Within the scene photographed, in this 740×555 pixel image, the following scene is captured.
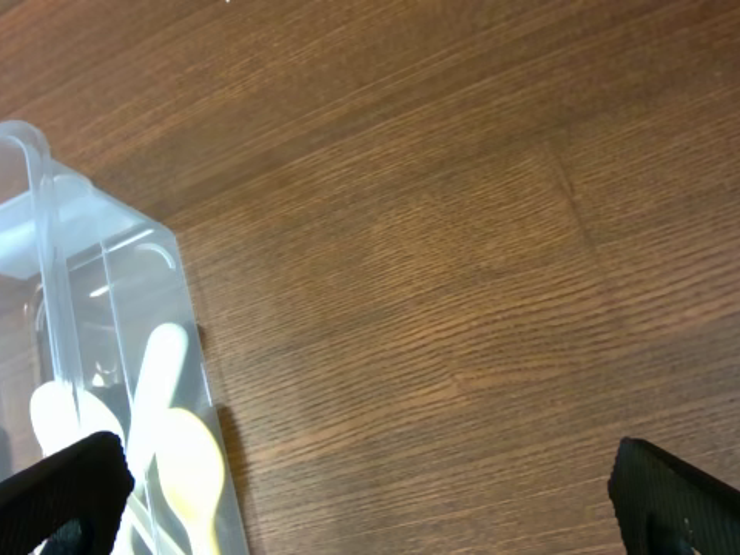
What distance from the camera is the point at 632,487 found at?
0.290ft

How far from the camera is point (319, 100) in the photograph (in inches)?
10.93

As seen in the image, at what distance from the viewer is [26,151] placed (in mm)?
191

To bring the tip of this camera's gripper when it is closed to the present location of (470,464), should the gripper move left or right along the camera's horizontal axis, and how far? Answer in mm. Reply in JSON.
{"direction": "right", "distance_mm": 44}

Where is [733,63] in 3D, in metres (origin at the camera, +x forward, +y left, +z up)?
(0.221, -0.162, 0.095)

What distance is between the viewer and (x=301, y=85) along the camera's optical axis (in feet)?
0.930

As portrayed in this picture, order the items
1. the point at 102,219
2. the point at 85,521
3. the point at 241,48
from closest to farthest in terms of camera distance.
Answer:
the point at 85,521 → the point at 102,219 → the point at 241,48

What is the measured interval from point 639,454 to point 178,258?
9.80 inches

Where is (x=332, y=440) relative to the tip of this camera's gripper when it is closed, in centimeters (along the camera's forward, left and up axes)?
(13.8, 1.7, -4.1)

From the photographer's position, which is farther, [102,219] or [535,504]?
[102,219]

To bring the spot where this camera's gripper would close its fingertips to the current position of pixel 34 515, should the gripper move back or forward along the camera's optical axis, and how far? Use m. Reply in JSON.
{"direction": "back", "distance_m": 0.025}

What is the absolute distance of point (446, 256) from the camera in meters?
0.237

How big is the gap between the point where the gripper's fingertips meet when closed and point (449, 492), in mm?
137

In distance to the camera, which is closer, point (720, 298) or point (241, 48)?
point (720, 298)

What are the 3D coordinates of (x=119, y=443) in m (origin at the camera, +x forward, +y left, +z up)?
(0.094, 0.047, -0.031)

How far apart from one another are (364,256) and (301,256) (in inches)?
1.34

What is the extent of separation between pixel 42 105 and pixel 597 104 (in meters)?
0.351

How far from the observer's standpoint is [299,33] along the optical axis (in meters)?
0.293

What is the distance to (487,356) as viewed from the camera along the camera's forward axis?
0.222 m

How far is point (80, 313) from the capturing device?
11.21 inches

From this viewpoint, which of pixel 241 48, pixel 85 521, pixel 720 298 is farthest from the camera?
pixel 241 48

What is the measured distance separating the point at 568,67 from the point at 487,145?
5.4 cm

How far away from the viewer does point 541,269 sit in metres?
0.224

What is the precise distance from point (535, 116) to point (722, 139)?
79 mm

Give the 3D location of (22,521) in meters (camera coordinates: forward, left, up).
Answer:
(0.067, 0.047, -0.033)

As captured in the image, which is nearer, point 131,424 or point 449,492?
point 449,492

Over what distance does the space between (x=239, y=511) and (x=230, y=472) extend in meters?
0.018
